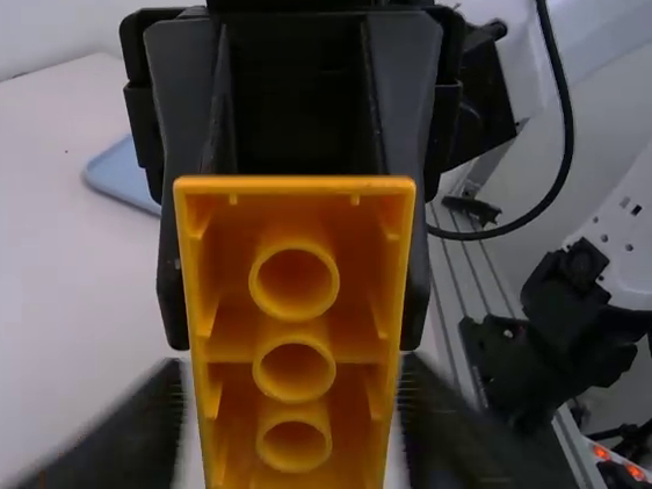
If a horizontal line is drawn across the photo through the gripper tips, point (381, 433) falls below it.
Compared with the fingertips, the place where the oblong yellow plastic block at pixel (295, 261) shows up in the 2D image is higher.
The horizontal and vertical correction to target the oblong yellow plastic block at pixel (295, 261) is 0.000 m to the right and 0.032 m up.
